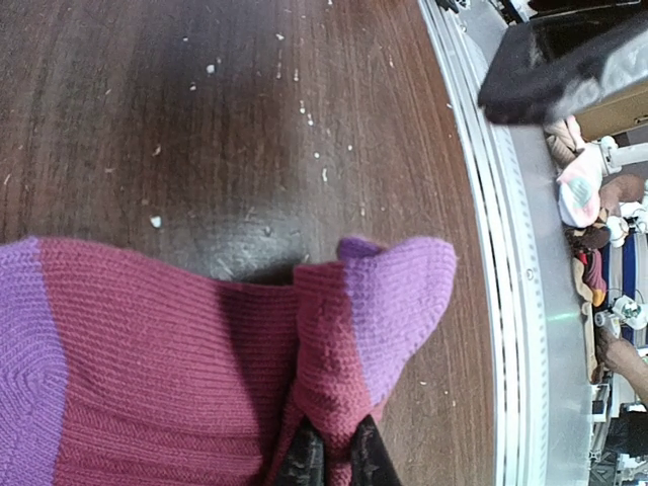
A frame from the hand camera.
Query: camera to the spot at pixel [539, 280] distance pls
Measure in inches.
Result: 11.6
Query: What's the camera depth reading for the spot at pixel [438, 49], in inches?
Result: 10.1
Query: Find the depth of the spot at pixel [216, 467]. Measure in inches.
Result: 3.0
